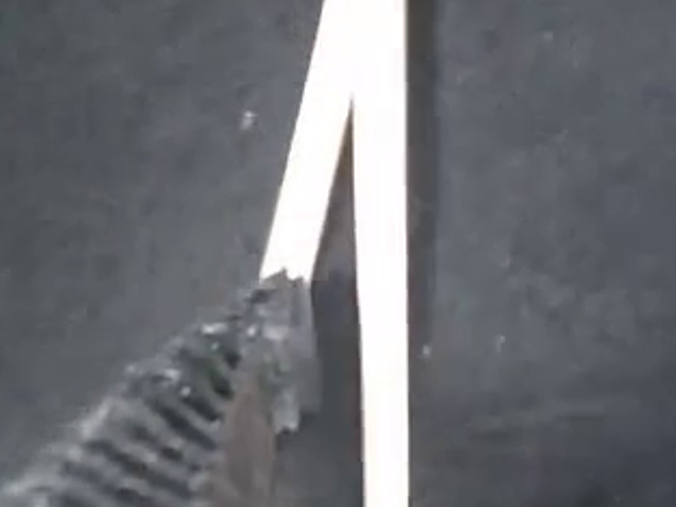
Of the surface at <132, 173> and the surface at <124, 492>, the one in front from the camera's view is the surface at <124, 492>.
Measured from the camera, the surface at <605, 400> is 0.13m away.
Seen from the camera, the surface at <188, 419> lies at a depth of 0.10m.
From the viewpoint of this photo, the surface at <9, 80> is 0.12m away.
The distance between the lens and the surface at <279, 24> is 0.12m.
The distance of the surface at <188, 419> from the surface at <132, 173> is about 0.04m.
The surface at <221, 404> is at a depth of 0.10m.
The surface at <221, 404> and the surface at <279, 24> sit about 0.05m from each other.
